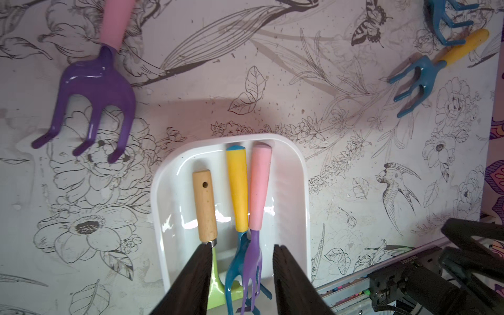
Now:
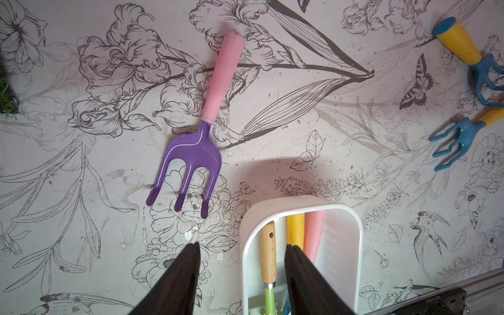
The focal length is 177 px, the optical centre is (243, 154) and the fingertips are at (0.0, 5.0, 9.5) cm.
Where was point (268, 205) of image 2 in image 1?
[194, 143]
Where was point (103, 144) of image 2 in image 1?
out of view
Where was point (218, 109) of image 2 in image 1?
[125, 34]
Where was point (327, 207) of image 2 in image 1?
[260, 136]
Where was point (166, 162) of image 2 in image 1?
[62, 99]
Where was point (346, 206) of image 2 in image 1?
[284, 139]
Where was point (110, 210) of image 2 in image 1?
out of view
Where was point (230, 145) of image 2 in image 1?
[148, 82]
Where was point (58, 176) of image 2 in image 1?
out of view
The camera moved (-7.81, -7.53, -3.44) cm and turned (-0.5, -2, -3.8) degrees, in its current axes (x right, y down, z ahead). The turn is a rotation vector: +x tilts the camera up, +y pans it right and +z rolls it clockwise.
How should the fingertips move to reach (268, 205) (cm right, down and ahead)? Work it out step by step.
Same point in image 1: (194, 143)
Lens distortion: small
Without the rotation = (194, 143) rotated by (0.5, 2, 3.8) degrees = (201, 139)
Shift in x = 201 - 268 = -67 px
Pixels from centre = 201 - 243 = -42 px
Depth = (focal length · move right - pixels from centre · move ahead) / shift = (177 · (-7.81) - (-42) · (-3.44)) / (-67) = (-1382.37 - 144.48) / (-67) = -1526.85 / (-67) = 22.8 cm
Right of the camera ≈ 3.2 cm
Down from the camera ≈ 6.1 cm
Offset = (right, down, depth) - fingertips = (3.2, 6.1, 22.8) - (0.0, 5.0, 9.5) = (3.2, 1.1, 13.3) cm
Between the fingers? no
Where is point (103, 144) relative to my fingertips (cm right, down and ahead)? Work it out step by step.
Same point in image 1: out of view, so can't triangulate
Depth by eye ≈ 20.5 cm
Right of the camera = (x - centre x) · depth / focal length = (103 - 243) · 20.5 / 177 = -16.2 cm
Down from the camera = (y - centre y) · depth / focal length = (144 - 154) · 20.5 / 177 = -1.2 cm
Offset = (right, down, depth) - fingertips = (-16.2, -1.2, 20.5) - (0.0, 5.0, 9.5) = (-16.2, -6.2, 11.0) cm
Between the fingers? no
